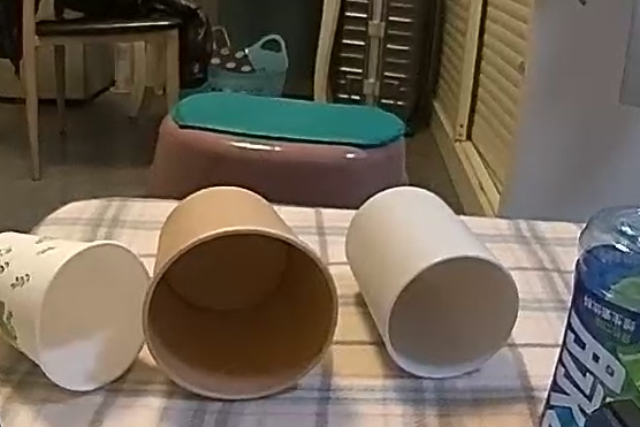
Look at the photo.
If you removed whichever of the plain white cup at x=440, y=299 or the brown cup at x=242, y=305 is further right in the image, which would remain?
the brown cup
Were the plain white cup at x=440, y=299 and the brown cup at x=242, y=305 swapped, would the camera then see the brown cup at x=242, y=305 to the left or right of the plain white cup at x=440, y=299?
right
